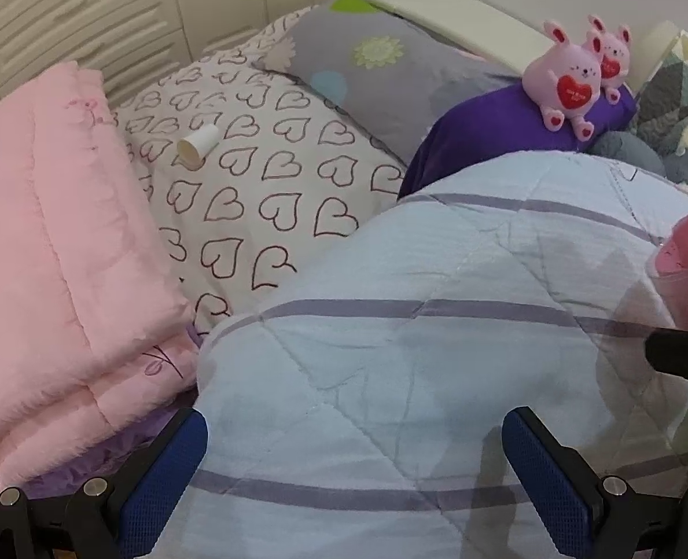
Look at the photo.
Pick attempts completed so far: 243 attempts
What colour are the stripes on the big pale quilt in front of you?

The stripes on the pale quilt are greyish purple.

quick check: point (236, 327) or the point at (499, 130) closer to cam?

point (236, 327)

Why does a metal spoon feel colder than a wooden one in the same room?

Metal conducts heat away from your hand faster than wood does.

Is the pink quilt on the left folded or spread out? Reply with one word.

Folded

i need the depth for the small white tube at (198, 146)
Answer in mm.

692

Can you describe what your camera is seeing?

I see a bed with a heart-patterned sheet, quilts, a grey pillow and toy rabbits, with the blue pads of my gripper at the bottom of the view.

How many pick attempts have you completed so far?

243 attempts

